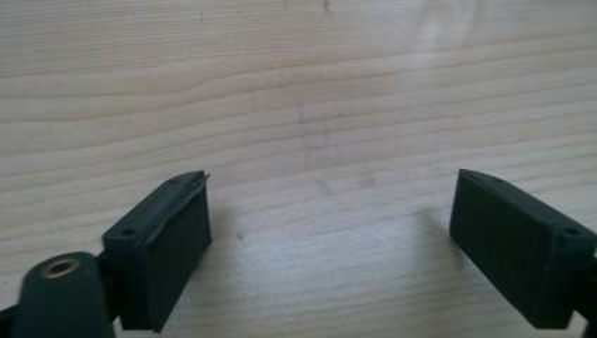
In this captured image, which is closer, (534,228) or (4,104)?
(534,228)

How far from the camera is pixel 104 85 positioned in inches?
5.29

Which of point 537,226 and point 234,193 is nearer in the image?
point 537,226

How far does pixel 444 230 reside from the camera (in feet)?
0.356

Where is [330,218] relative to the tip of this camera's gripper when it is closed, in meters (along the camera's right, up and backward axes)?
(0.002, -0.010, 0.004)

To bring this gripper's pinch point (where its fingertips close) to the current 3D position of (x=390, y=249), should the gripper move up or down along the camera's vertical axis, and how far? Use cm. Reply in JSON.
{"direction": "down", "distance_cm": 2.0}

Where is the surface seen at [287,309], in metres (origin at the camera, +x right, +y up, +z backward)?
(-0.003, -0.045, -0.098)

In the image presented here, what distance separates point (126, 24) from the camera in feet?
0.495

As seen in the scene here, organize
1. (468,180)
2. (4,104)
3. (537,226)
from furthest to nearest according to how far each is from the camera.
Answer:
(4,104) > (468,180) > (537,226)

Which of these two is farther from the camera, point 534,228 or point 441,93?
point 441,93

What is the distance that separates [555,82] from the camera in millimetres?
136

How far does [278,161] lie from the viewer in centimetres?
11.9

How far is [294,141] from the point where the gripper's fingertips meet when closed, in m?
0.023

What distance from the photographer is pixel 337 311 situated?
9.7 cm

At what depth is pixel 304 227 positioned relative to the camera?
0.109 m

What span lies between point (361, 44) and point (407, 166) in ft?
0.217

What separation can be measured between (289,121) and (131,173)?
6.5 centimetres

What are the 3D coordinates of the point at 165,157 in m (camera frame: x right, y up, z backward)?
(-0.052, 0.005, -0.120)

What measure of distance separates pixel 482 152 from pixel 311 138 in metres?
0.068

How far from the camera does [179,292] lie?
74 mm

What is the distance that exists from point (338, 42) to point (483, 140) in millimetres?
78

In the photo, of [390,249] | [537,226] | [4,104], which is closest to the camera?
[537,226]

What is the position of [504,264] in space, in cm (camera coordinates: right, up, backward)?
(5.0, -2.3, -7.3)

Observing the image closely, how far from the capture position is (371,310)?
3.85 inches

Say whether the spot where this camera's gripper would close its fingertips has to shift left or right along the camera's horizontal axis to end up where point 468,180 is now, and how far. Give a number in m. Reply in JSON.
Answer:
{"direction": "right", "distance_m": 0.038}

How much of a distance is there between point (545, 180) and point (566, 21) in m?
0.096

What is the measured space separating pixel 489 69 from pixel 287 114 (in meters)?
0.096
